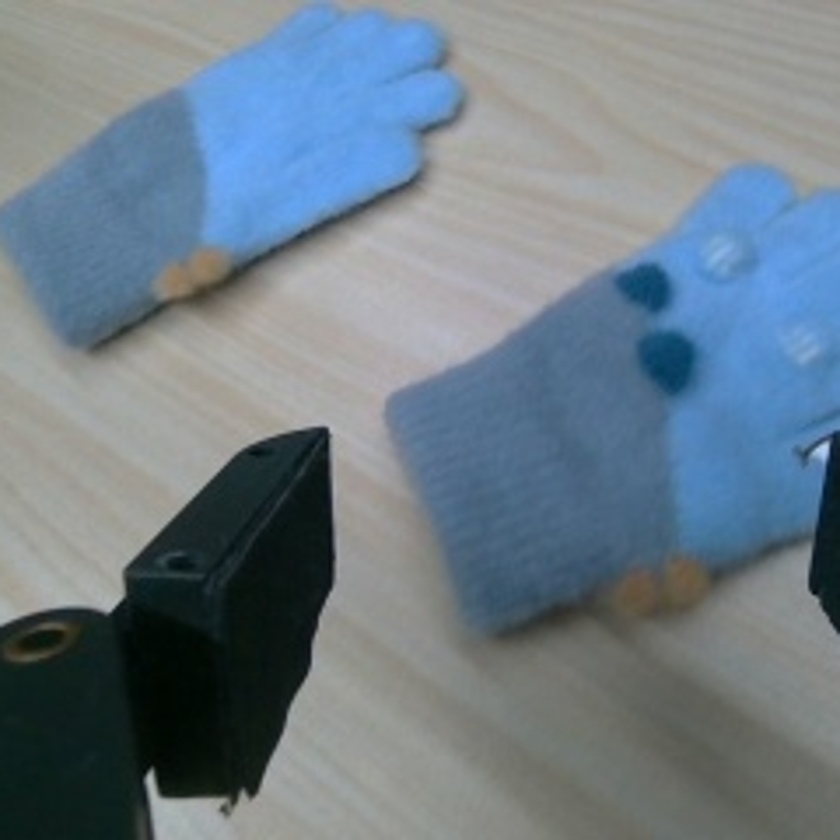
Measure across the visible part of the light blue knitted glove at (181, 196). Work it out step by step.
Real size ≈ 13.3 cm
Opposite edges: (32, 285), (442, 43)
Size in the image = √((442 - 32)² + (285 - 43)²) = 476 px
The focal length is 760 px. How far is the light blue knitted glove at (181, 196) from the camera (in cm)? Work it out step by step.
Distance from the camera = focal length × real size / size in the image = 760 × 13.3 / 476 = 21.2 cm
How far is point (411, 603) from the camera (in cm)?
15.8
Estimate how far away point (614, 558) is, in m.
0.144
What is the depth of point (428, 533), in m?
0.165
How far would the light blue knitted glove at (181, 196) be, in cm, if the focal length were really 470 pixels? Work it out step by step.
Distance from the camera = focal length × real size / size in the image = 470 × 13.3 / 476 = 13.1 cm
